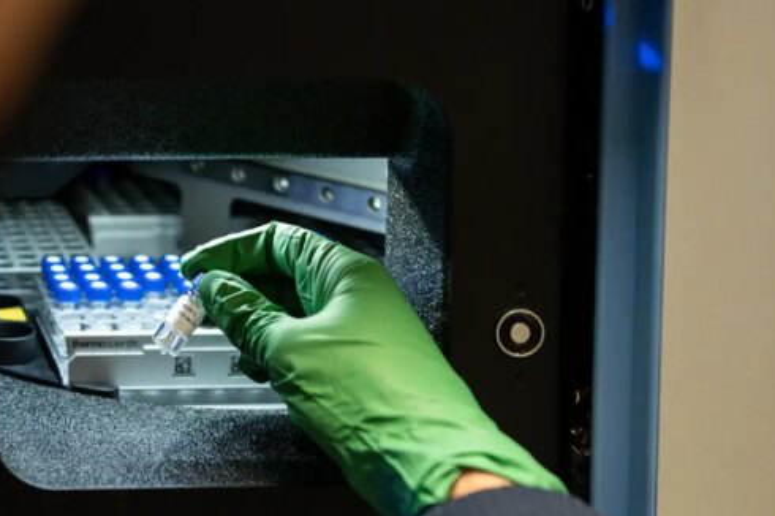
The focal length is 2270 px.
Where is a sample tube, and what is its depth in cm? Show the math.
Location: (179, 322)
Edge pixels: (163, 353), (203, 276)
Span in pixels = sqrt((203 - 163)^2 + (353 - 276)^2) = 87 px
Actual span: about 3.0 cm
Distance = focal length * actual span / span in pixels = 2270 * 3.0 / 87 = 78.3 cm
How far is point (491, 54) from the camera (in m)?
0.696
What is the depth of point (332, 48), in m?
0.692
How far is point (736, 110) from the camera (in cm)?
67.7
